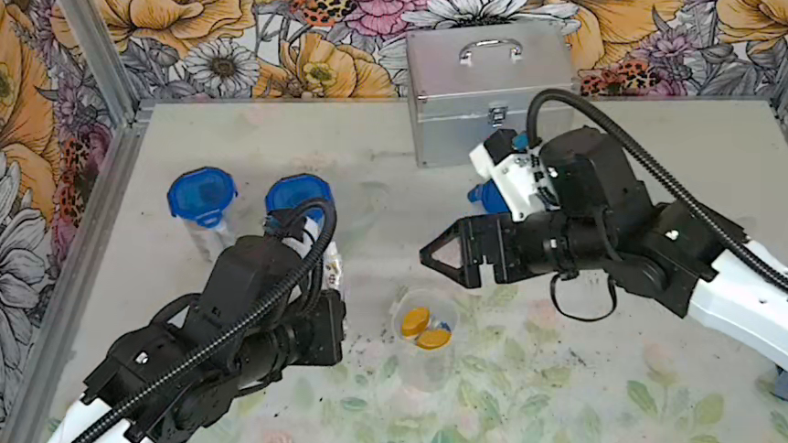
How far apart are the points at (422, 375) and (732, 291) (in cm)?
46.9
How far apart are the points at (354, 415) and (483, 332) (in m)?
0.204
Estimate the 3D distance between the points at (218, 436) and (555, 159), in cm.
57.8
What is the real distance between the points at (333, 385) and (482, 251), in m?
0.379
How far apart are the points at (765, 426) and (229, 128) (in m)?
0.925
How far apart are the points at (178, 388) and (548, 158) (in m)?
0.337
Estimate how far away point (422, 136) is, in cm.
109.0
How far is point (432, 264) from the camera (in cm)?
68.6
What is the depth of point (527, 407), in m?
0.891
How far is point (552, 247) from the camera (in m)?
0.629
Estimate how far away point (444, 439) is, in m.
0.865
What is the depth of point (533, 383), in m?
0.913
